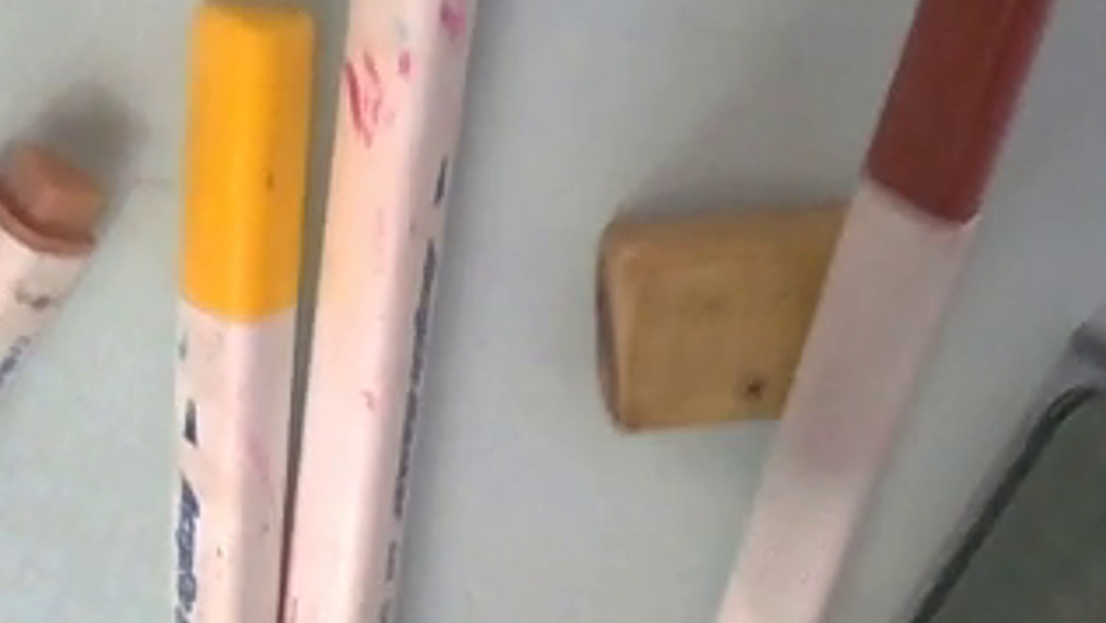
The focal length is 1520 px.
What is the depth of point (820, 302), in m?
0.166
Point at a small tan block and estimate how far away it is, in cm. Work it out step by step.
Pixel: (708, 278)
Edge pixels: (596, 328), (812, 312)
Apparent size = sqrt((812 - 596)^2 + (328 - 312)^2) = 217 px
Physical size ≈ 2.4 cm
Distance from the camera = focal length * physical size / apparent size = 1520 * 2.4 / 217 = 16.8 cm
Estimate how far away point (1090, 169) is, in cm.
18.0
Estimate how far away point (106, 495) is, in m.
0.175
